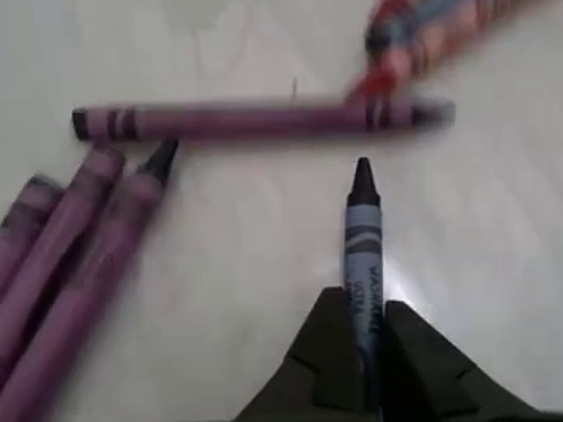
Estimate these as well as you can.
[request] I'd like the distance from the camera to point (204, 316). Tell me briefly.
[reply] About 10.9 centimeters.
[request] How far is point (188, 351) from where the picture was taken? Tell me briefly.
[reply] It's roughly 10.6 centimeters from the lens.
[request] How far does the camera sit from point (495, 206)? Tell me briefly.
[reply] I'd say 11.4 centimeters.
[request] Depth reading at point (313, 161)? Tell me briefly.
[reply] The camera is 12.3 centimeters from point (313, 161).
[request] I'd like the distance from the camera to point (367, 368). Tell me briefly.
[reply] Roughly 9.3 centimeters.
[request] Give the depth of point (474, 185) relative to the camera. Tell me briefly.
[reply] 11.6 centimeters, roughly.
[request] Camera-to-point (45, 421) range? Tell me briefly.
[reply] I'd estimate 10.1 centimeters.
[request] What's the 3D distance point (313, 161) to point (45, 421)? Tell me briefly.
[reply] Close to 7.8 centimeters.
